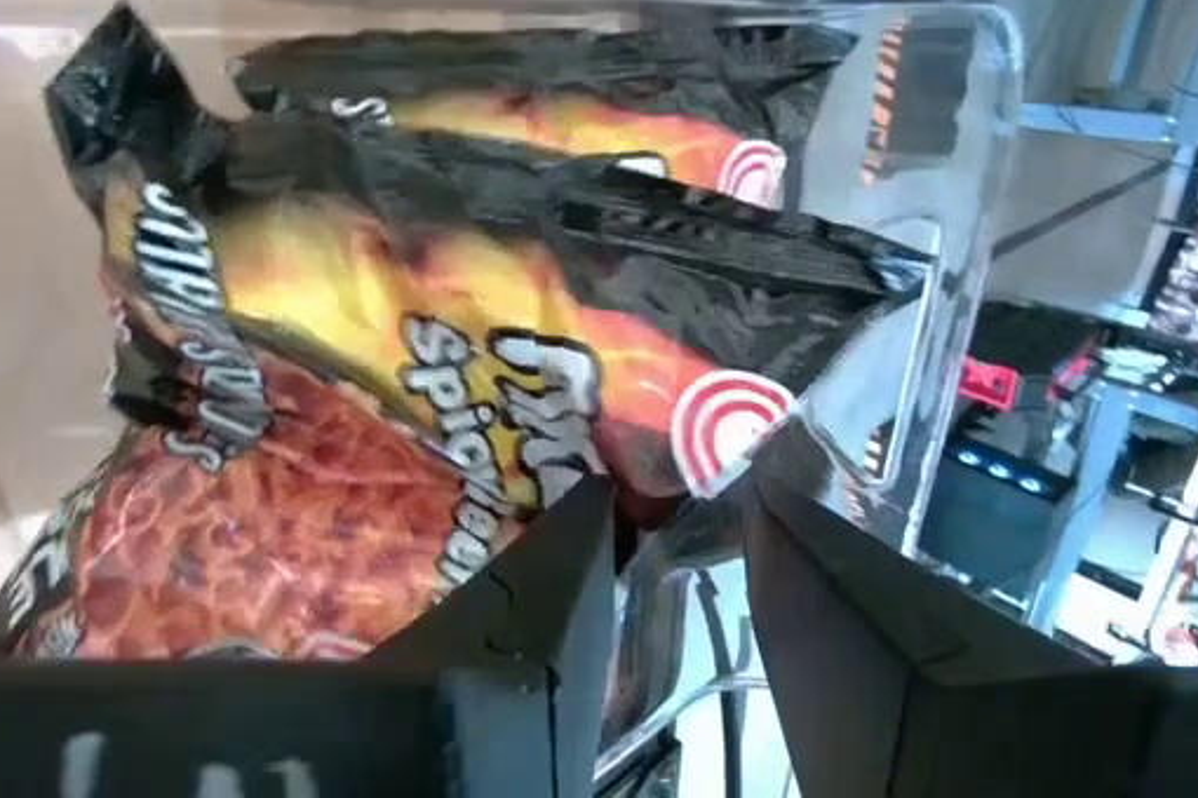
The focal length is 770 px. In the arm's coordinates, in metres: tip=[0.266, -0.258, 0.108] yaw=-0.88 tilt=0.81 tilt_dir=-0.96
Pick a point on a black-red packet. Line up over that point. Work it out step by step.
Black-red packet: at (440, 400)
Where the gripper would land: (295, 316)
Gap right in the image ≈ -0.020 m (as if seen from straight overhead; perspective puts the point's pixel right of the landing spot)
Gap up in the image ≈ 0.014 m (as if seen from straight overhead; perspective puts the point's pixel below the landing spot)
Image right, in the arm's axes = (cos(yaw), sin(yaw)) = (cos(-0.88), sin(-0.88)) = (0.637, -0.771)
Image up, in the arm's axes = (-sin(yaw), cos(yaw)) = (0.771, 0.637)
Move = gap right × image right + gap up × image up = -0.020 × (0.637, -0.771) + 0.014 × (0.771, 0.637) = (-0.002, 0.024) m
New position = tip + move = (0.266, -0.258) + (-0.002, 0.024) = (0.264, -0.234) m
Length of the move = √((-0.002)² + 0.024²) = 0.024 m
Already lined up (within 0.02 m)? 0.024 ≥ 0.02, so no
